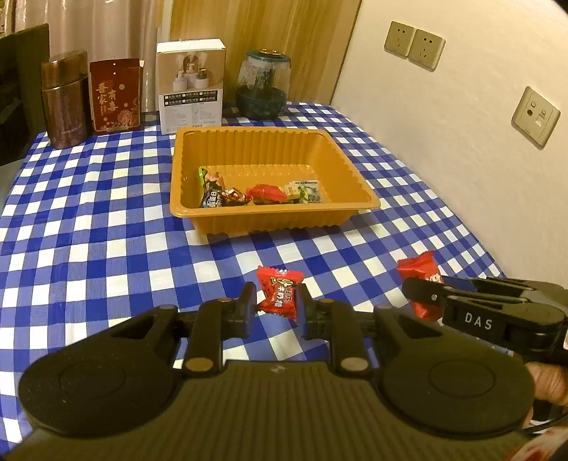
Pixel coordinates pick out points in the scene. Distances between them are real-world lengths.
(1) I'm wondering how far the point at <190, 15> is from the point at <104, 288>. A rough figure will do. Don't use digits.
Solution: Twenty-three inches.
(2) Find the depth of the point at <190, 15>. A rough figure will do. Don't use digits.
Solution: Seventeen inches.
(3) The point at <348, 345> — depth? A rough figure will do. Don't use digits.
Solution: Three inches.
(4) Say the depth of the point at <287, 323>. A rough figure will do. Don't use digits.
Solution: Eleven inches.
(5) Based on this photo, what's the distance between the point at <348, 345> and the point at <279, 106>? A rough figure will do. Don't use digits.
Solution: Twenty-four inches.
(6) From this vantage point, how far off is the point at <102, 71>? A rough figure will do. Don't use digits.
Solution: Fourteen inches.
